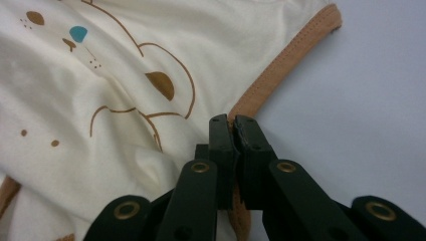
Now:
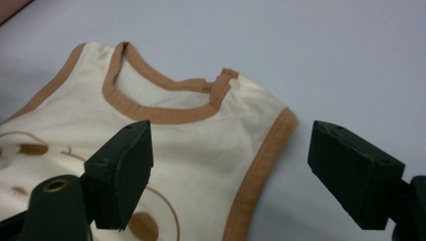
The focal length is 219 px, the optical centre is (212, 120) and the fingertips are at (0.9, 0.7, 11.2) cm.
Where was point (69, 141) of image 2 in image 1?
out of view
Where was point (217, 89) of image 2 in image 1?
out of view
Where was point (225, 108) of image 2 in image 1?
out of view
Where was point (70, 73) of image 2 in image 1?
out of view
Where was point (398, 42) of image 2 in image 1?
out of view
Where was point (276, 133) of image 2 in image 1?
[317, 24]
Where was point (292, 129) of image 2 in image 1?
[335, 24]
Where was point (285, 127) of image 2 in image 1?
[328, 20]
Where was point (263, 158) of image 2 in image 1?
[295, 48]
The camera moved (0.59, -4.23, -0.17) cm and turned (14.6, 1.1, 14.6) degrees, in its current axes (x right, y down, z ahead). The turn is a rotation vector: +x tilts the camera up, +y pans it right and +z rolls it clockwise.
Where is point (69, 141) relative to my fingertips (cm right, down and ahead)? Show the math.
Match in image 1: out of view, so can't triangulate
Depth ≈ 15.9 cm
Right of the camera = (x - centre x) × depth / focal length = (69 - 212) × 15.9 / 219 = -10.4 cm
Down from the camera = (y - centre y) × depth / focal length = (141 - 120) × 15.9 / 219 = 1.5 cm
From the fingertips = (right, down, depth) - fingertips = (-10.4, 1.5, 15.9) - (0.9, 0.7, 11.2) = (-11.3, 0.8, 4.7) cm
Would closing now pinch that exact spot? no
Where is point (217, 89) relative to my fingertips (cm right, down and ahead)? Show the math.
Match in image 1: out of view, so can't triangulate
Depth ≈ 16.8 cm
Right of the camera = (x - centre x) × depth / focal length = (217 - 212) × 16.8 / 219 = 0.4 cm
Down from the camera = (y - centre y) × depth / focal length = (89 - 120) × 16.8 / 219 = -2.4 cm
From the fingertips = (right, down, depth) - fingertips = (0.4, -2.4, 16.8) - (0.9, 0.7, 11.2) = (-0.5, -3.1, 5.6) cm
Would closing now pinch that exact spot? no
